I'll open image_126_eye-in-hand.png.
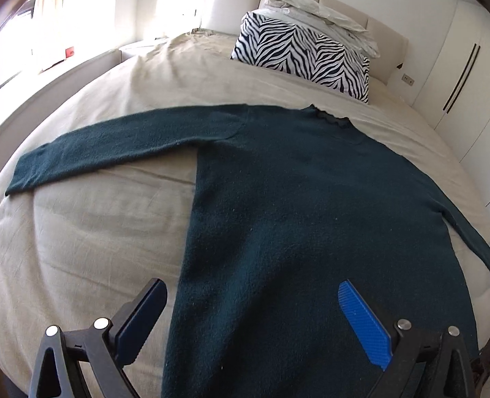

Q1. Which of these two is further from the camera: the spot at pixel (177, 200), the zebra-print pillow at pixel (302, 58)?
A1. zebra-print pillow at pixel (302, 58)

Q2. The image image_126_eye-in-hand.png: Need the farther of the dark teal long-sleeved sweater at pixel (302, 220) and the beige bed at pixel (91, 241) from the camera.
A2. dark teal long-sleeved sweater

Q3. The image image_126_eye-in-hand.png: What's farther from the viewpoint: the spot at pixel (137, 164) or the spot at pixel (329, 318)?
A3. spot at pixel (137, 164)

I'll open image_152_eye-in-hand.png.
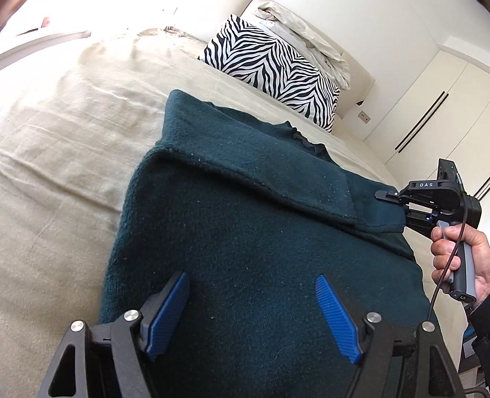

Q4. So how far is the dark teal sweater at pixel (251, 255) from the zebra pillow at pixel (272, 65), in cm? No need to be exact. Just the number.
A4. 78

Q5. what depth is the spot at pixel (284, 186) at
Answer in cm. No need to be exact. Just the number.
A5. 20

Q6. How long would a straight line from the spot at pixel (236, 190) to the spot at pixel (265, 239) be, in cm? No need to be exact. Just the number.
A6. 5

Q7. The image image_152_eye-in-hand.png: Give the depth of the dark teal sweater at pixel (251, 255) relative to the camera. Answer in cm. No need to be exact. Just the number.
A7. 14

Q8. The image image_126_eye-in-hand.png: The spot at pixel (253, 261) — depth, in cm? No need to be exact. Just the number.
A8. 18

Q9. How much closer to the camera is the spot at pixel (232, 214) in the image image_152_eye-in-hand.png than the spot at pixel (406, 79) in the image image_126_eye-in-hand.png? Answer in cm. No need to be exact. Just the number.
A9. 126

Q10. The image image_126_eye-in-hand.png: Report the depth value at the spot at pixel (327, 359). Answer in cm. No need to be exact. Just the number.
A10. 13

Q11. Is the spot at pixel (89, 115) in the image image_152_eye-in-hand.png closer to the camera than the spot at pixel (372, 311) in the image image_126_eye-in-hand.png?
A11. No

